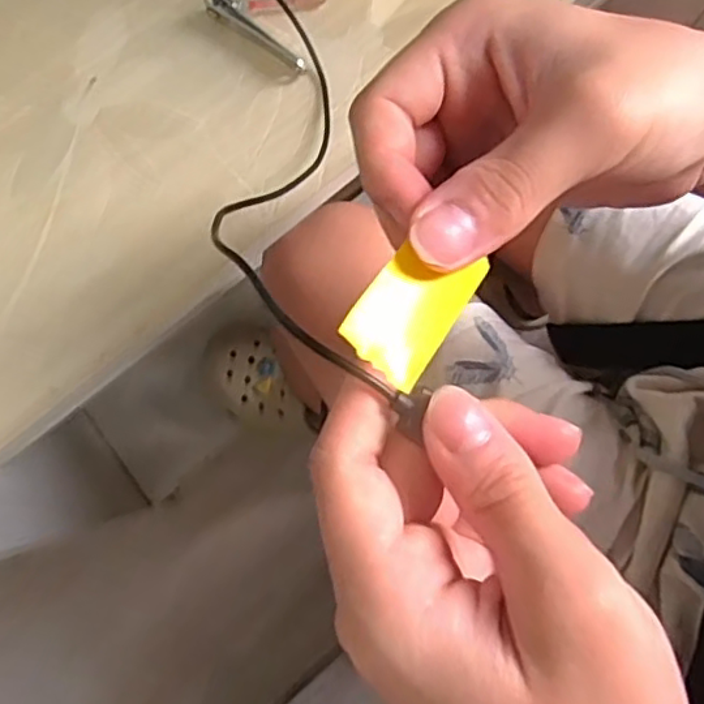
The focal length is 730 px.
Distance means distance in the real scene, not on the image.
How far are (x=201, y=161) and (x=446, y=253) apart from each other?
184 millimetres

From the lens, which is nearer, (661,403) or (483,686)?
(483,686)

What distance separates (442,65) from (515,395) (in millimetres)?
265

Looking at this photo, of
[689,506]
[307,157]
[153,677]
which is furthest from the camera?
[153,677]

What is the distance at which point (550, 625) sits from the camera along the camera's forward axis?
0.555 ft

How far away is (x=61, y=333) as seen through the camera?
1.046ft

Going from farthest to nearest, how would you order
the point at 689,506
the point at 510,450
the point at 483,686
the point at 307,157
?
1. the point at 689,506
2. the point at 307,157
3. the point at 510,450
4. the point at 483,686

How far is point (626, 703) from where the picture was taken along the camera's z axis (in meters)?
0.17

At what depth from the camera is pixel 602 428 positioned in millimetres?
447

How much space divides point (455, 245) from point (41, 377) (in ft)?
0.70

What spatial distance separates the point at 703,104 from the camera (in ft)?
0.62

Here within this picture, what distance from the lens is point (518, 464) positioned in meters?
0.19

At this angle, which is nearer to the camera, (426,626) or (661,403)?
(426,626)

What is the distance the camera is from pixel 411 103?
201 millimetres

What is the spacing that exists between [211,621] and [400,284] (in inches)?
41.10

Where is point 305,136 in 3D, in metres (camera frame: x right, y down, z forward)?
(-0.021, -0.100, 0.325)

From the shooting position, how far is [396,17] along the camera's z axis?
13.07 inches

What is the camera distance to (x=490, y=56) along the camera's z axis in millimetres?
199

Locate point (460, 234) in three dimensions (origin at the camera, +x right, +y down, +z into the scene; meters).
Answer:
(0.027, -0.030, 0.180)

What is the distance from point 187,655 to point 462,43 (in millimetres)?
1062

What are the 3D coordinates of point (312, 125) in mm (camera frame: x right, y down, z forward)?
(-18, -106, 325)

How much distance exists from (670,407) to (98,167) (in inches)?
13.10

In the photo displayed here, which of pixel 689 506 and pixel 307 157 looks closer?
pixel 307 157
